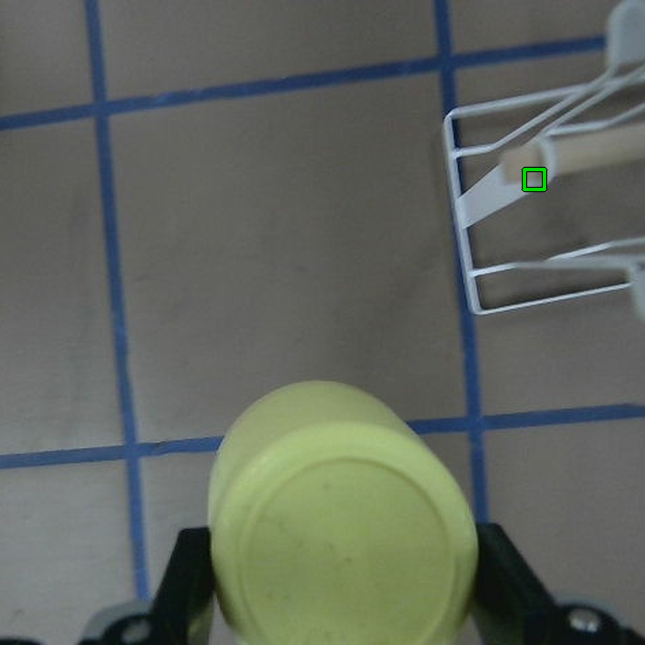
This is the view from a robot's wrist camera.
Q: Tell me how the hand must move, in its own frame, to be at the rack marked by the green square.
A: Right: 8.5 cm; up: 10.6 cm; forward: 10.5 cm.
